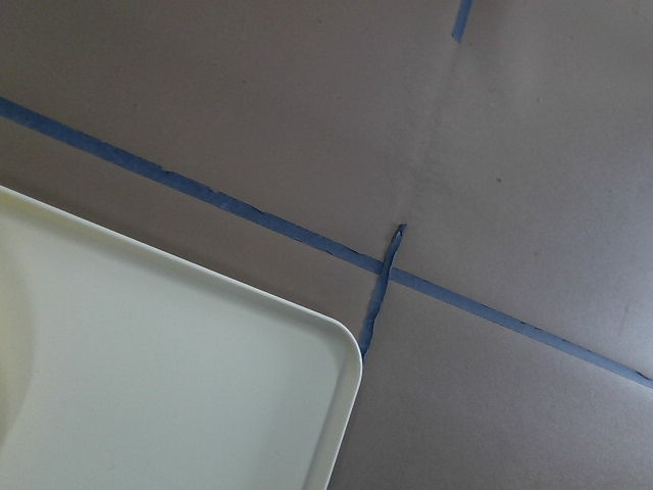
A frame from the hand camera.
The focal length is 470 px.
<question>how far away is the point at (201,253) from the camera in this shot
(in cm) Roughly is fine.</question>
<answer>Approx. 30 cm</answer>
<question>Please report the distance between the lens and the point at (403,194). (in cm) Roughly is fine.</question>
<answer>Approx. 36 cm</answer>
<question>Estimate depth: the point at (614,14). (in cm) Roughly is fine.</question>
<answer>Approx. 49 cm</answer>
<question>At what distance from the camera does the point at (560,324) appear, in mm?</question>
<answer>Approx. 412 mm</answer>
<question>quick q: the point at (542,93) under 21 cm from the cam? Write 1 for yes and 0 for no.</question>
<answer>0</answer>
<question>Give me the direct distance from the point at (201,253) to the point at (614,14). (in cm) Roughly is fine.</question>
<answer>Approx. 49 cm</answer>
